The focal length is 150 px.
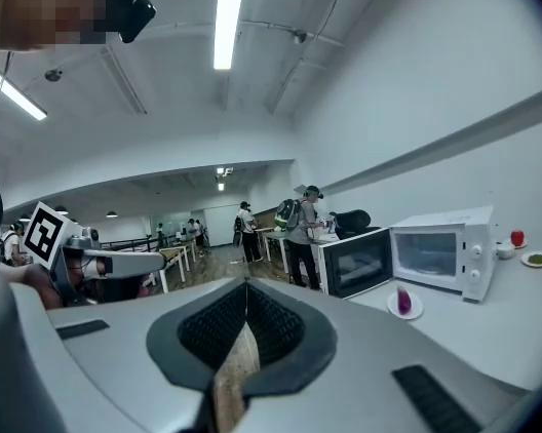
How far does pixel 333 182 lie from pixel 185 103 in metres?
3.057

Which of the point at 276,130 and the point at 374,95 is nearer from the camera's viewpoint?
the point at 374,95

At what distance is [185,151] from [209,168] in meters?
0.532

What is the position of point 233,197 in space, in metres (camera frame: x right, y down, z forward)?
(-1.357, -0.687, 5.463)

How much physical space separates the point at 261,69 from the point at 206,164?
72.57 inches

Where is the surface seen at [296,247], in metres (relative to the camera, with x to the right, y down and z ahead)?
(0.387, 0.479, 2.372)

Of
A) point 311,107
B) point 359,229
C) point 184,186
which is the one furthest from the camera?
point 184,186

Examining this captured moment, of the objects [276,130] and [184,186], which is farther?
[184,186]

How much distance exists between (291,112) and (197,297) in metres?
3.687

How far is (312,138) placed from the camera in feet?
8.440

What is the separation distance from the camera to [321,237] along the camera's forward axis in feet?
7.227

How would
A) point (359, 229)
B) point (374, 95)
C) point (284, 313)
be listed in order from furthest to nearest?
point (374, 95), point (359, 229), point (284, 313)

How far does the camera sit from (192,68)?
1.526m

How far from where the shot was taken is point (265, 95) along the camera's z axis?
99.81 inches

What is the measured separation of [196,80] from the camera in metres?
1.784

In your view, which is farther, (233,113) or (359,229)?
(233,113)

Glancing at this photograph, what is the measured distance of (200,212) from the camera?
5145 mm

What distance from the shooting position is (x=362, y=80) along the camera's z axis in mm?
1336

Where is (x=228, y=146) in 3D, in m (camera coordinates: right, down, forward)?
(-0.744, -1.260, 2.519)

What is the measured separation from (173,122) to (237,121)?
1.207 meters

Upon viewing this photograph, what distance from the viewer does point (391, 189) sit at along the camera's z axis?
1595mm

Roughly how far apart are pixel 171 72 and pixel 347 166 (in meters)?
2.990

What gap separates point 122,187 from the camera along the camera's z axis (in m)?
3.818
